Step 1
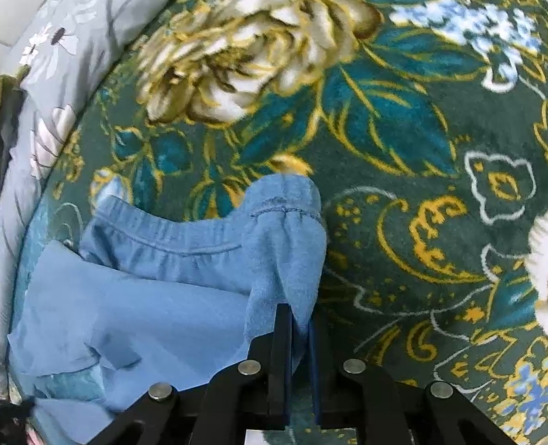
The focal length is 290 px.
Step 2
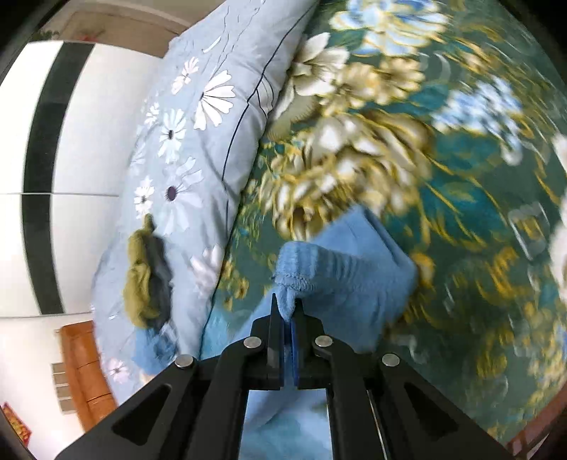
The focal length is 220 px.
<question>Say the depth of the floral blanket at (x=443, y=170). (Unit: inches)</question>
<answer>The distance between the lens and the floral blanket at (x=443, y=170) is 6.7 inches.</answer>
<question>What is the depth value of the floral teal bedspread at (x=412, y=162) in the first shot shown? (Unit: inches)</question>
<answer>The distance from the camera to the floral teal bedspread at (x=412, y=162) in the first shot shown comes out to 6.3 inches.</answer>
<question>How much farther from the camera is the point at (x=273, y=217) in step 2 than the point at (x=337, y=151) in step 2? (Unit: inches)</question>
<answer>The distance from the camera to the point at (x=273, y=217) in step 2 exceeds that to the point at (x=337, y=151) in step 2 by 2.7 inches.</answer>
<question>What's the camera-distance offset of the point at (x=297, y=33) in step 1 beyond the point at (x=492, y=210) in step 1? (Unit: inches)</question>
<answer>Behind the point at (x=492, y=210) in step 1, at a greater camera distance, sits the point at (x=297, y=33) in step 1, by 2.2 inches.</answer>
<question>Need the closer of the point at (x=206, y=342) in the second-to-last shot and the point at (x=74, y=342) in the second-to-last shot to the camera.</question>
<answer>Between the point at (x=206, y=342) in the second-to-last shot and the point at (x=74, y=342) in the second-to-last shot, the one more in the foreground is the point at (x=206, y=342) in the second-to-last shot.</answer>
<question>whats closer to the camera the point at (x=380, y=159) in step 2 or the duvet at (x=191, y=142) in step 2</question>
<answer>From the camera's viewpoint, the closer of the point at (x=380, y=159) in step 2 and the duvet at (x=191, y=142) in step 2 is the point at (x=380, y=159) in step 2.</answer>
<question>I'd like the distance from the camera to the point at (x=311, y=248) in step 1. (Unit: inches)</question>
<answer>The point at (x=311, y=248) in step 1 appears at a camera distance of 5.2 inches.</answer>
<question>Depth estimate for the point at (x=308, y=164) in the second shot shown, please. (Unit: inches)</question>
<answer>Measured from the camera, the point at (x=308, y=164) in the second shot shown is 10.8 inches away.</answer>
